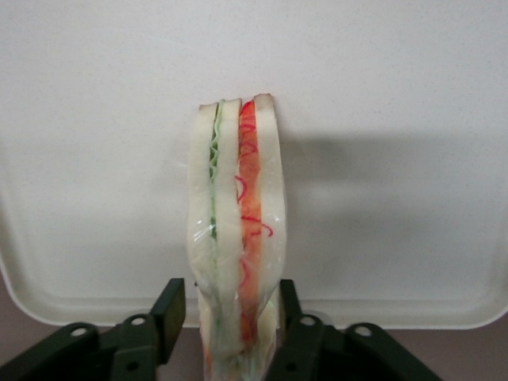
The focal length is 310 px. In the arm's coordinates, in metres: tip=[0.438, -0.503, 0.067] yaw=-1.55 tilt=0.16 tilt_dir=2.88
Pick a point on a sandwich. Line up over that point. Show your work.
Sandwich: pixel (236, 239)
Going straight down, the gripper lands at: (233, 293)
Offset right in the image ≈ 0.004 m
Offset up in the image ≈ 0.040 m
Image right, in the arm's axes = (cos(yaw), sin(yaw)) = (cos(-1.55), sin(-1.55)) = (0.021, -1.000)
Image up, in the arm's axes = (-sin(yaw), cos(yaw)) = (1.000, 0.021)
Move = offset right × image right + offset up × image up = 0.004 × (0.021, -1.000) + 0.040 × (1.000, 0.021) = (0.040, -0.003) m
New position = tip + move = (0.438, -0.503) + (0.040, -0.003) = (0.478, -0.506) m
Distance to move = √(0.040² + (-0.003)²) = 0.040 m
Already lined up (within 0.02 m)? 0.040 ≥ 0.02, so no
